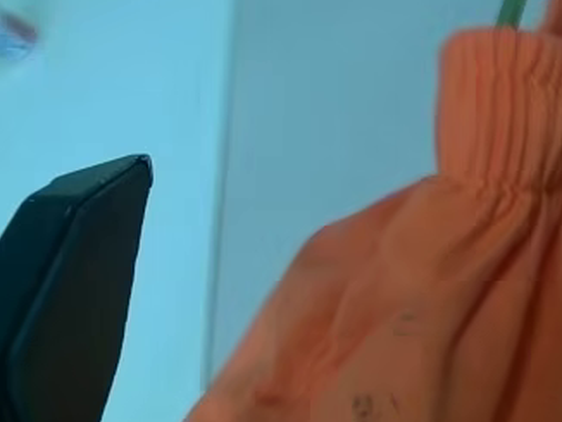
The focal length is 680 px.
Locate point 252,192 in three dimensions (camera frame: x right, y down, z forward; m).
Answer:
(-0.015, -0.011, 0.361)

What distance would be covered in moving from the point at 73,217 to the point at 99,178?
0.042 feet

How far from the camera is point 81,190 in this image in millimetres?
82

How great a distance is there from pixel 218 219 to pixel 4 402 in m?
0.30

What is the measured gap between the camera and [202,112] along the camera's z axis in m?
0.42

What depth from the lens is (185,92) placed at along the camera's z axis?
43.8 cm

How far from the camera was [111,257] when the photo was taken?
86mm

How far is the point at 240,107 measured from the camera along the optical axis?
39.9 cm

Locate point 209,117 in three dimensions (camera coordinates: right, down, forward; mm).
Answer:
(-43, -57, 411)

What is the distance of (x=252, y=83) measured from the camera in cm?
40.2

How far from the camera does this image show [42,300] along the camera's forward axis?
68 millimetres

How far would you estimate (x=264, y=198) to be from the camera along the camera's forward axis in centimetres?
35.4

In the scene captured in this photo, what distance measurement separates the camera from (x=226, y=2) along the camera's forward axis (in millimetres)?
455

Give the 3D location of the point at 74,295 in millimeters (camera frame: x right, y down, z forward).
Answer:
(-22, 9, 74)
